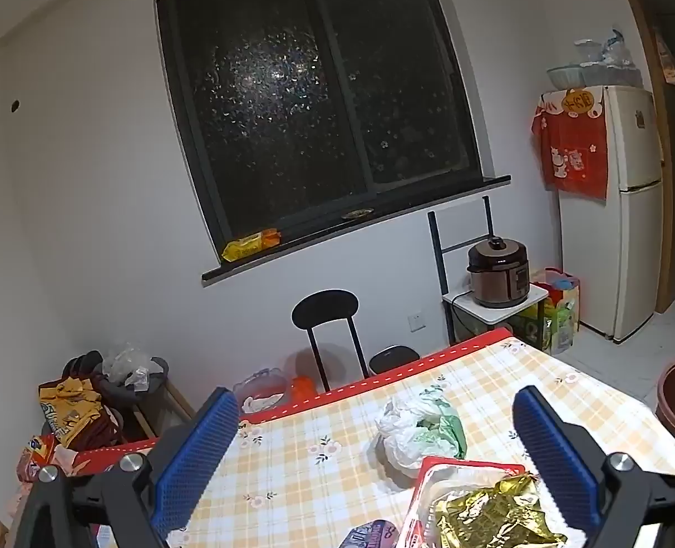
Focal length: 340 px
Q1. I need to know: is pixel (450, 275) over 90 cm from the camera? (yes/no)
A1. Yes.

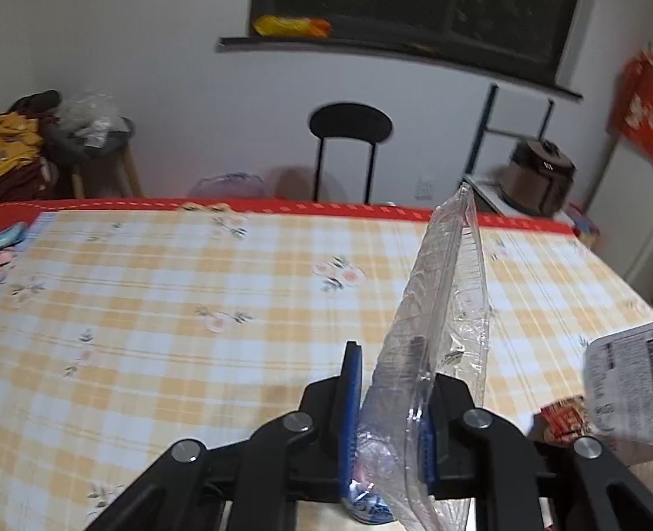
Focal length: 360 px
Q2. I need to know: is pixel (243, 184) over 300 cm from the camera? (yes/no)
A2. No.

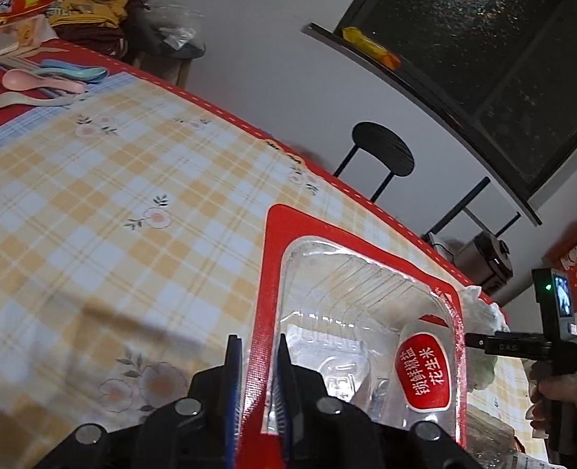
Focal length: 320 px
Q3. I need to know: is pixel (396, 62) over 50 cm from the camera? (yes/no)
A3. Yes.

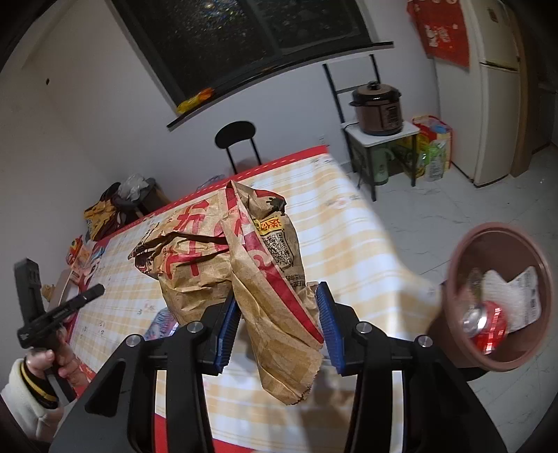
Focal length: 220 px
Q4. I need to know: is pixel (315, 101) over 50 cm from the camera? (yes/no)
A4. Yes.

